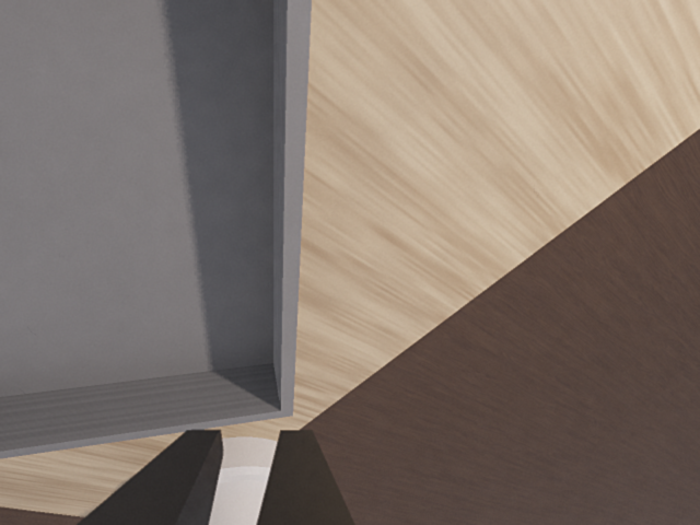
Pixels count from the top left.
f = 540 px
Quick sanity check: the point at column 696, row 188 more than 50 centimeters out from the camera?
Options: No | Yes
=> Yes
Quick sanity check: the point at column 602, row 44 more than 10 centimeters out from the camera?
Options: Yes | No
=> Yes
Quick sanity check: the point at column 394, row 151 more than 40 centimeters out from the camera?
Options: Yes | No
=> No
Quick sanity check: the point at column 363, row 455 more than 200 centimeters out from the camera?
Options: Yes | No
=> No
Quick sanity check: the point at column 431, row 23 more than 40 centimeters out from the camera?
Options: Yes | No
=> No
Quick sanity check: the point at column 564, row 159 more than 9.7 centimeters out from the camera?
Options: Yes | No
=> Yes
